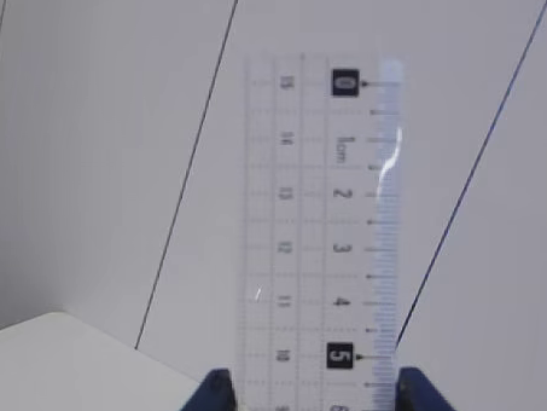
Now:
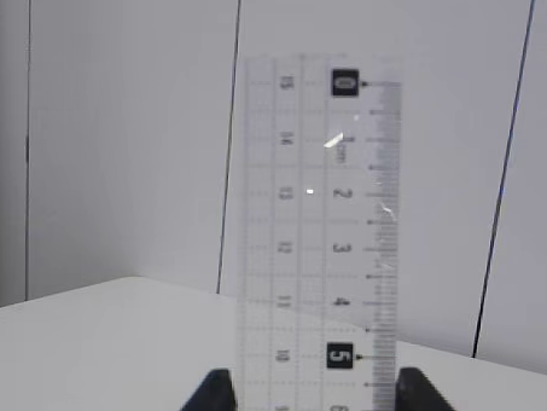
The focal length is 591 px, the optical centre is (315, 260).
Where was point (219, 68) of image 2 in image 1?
[168, 161]
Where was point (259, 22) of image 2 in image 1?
[213, 135]
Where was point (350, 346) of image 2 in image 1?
moved
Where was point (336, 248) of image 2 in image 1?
moved
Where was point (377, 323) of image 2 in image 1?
moved
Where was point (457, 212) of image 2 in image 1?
hidden
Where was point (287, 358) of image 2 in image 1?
moved
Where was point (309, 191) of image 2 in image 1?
moved
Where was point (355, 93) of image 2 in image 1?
moved
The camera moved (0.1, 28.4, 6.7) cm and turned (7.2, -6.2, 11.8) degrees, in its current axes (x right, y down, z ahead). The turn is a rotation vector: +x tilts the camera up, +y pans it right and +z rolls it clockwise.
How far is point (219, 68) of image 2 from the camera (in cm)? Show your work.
Match in image 1: (168, 161)
Lens distortion: small
Without the rotation = (168, 161) rotated by (-7.2, 6.2, -11.8) degrees = (226, 262)
Parallax in y = 262 − 68 = 194 px
Pixels from centre = 262 − 260 = 2 px
Depth = (focal length × move down − pixels from centre × move ahead) / parallax = (591 × 28.4 − 2 × 6.7) / 194 = (16784.4 − 13.4) / 194 = 16771 / 194 = 86.4 cm
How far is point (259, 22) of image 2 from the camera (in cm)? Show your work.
Match in image 1: (213, 135)
Lens distortion: small
Without the rotation = (213, 135) rotated by (-7.2, 6.2, -11.8) degrees = (264, 228)
Parallax in y = 228 − 22 = 206 px
Pixels from centre = 228 − 260 = -32 px
Depth = (focal length × move down − pixels from centre × move ahead) / parallax = (591 × 28.4 − (-32) × 6.7) / 206 = (16784.4 − (-214.4)) / 206 = 16998.8 / 206 = 82.5 cm
